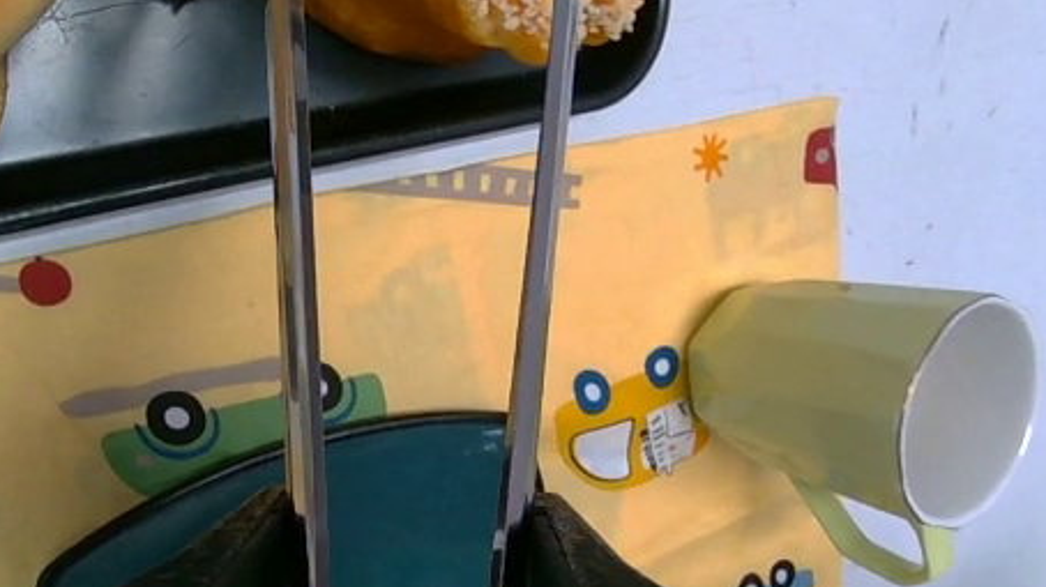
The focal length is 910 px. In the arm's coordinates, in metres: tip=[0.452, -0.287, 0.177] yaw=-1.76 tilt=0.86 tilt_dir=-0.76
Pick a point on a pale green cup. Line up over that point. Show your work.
Pale green cup: pixel (888, 394)
Spot straight below the gripper: (166, 380)
Offset right in the picture: about 0.203 m
Offset up in the picture: about -0.007 m
Picture right, in the arm's axes = (cos(yaw), sin(yaw)) = (cos(-1.76), sin(-1.76)) = (-0.188, -0.982)
Picture up, in the arm's axes = (-sin(yaw), cos(yaw)) = (0.982, -0.188)
Move = offset right * picture right + offset up * picture up = 0.203 * (-0.188, -0.982) + (-0.007) * (0.982, -0.188) = (-0.045, -0.198) m
New position = tip + move = (0.452, -0.287) + (-0.045, -0.198) = (0.407, -0.485) m
Length of the move = sqrt((-0.045)^2 + (-0.198)^2) = 0.203 m
Lined up before the move (within 0.02 m)? 0.203 >= 0.02, so no
